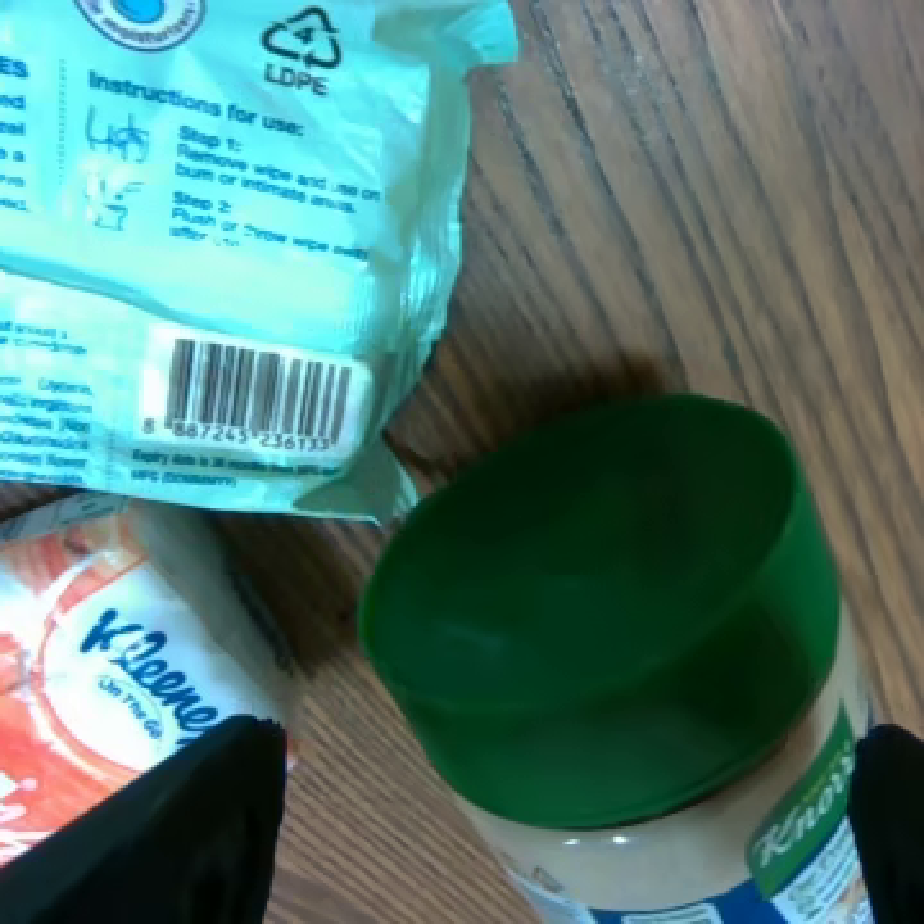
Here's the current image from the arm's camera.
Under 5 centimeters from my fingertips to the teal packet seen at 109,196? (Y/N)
N

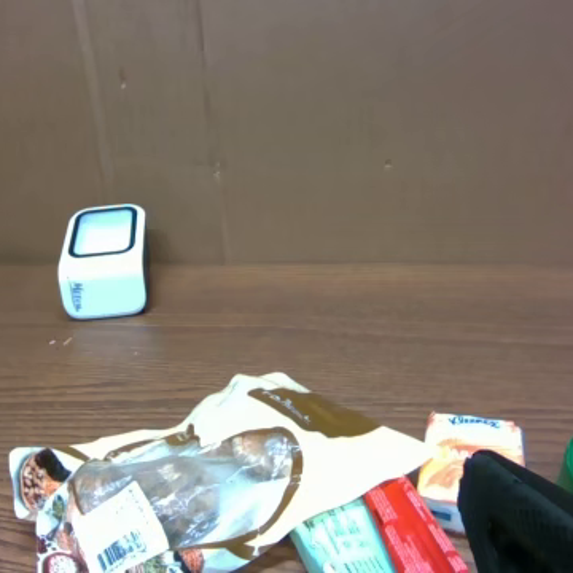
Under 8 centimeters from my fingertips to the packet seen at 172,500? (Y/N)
N

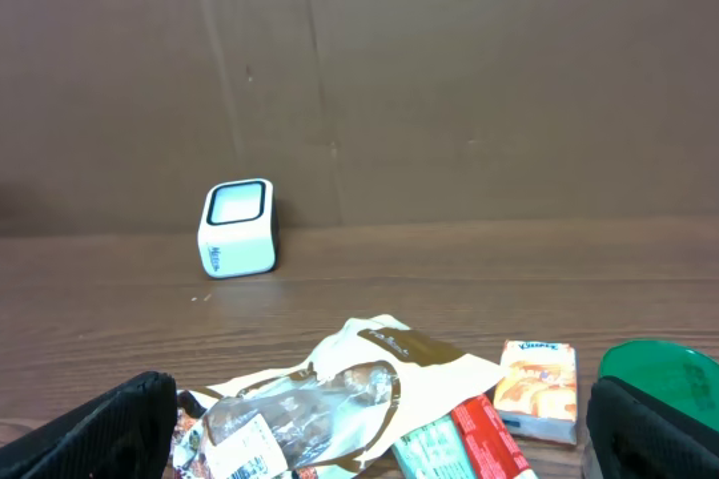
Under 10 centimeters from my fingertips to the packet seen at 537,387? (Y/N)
N

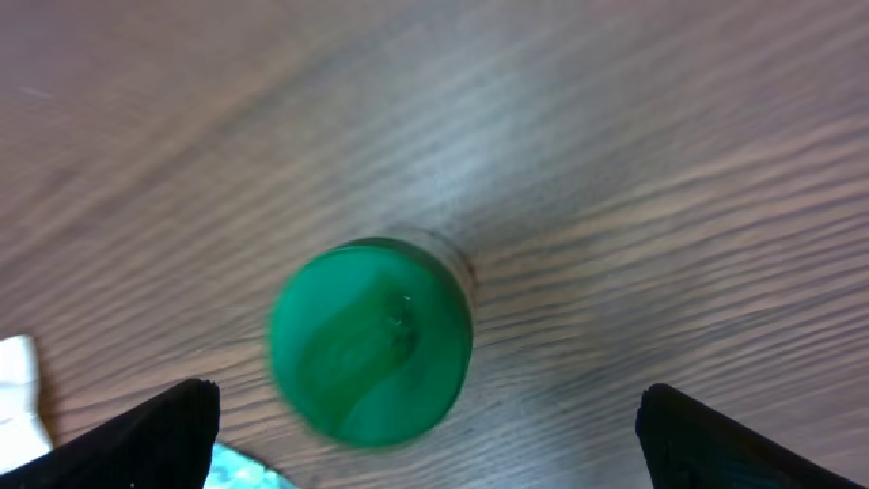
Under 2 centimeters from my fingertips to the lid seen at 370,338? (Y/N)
N

